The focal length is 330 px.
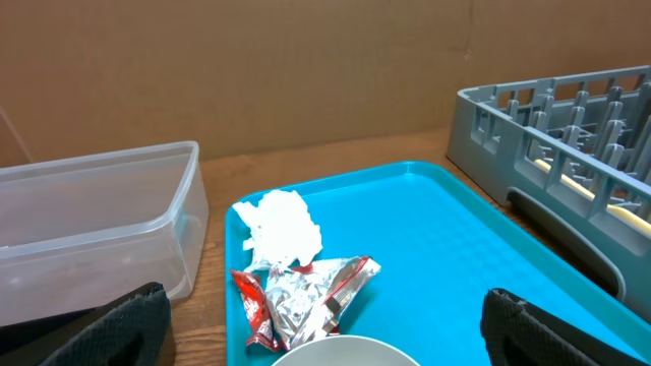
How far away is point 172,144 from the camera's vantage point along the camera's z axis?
1.332 feet

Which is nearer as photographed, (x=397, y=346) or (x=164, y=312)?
(x=164, y=312)

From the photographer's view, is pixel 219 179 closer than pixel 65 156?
Yes

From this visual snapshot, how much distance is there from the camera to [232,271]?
309mm

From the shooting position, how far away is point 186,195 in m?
0.32

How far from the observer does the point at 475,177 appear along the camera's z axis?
452 millimetres

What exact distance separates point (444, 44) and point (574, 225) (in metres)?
0.39

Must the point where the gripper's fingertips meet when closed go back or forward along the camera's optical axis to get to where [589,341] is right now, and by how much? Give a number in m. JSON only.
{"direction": "back", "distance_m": 0.032}

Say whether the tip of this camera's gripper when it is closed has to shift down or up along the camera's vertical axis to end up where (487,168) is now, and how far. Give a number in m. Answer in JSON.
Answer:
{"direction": "up", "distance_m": 0.055}

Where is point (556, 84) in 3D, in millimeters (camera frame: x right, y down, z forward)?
(353, -153, 503)

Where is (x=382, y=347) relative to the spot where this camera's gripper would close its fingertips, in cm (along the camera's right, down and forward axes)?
(3.6, 7.0, 11.4)

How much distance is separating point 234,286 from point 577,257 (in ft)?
1.10

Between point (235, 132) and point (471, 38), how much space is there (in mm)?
449

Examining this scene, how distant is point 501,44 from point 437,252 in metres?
0.44

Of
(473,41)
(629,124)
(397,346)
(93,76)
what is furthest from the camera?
(473,41)

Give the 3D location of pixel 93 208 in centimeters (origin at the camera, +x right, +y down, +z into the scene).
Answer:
(-29.8, 3.1, 41.6)

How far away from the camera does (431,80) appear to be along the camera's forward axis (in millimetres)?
598

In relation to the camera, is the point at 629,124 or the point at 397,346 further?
the point at 629,124

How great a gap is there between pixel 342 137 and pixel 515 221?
0.34 meters

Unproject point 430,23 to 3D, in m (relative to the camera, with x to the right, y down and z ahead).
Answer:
(0.174, -0.270, 0.553)

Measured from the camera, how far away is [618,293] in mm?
267

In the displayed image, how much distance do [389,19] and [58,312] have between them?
22.54 inches

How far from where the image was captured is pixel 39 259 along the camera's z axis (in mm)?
254

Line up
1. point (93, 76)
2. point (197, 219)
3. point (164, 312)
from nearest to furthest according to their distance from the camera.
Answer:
point (164, 312)
point (197, 219)
point (93, 76)

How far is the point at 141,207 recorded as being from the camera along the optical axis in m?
0.43

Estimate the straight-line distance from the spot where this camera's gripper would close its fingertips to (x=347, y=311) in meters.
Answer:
0.21

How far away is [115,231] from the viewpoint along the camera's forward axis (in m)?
0.26
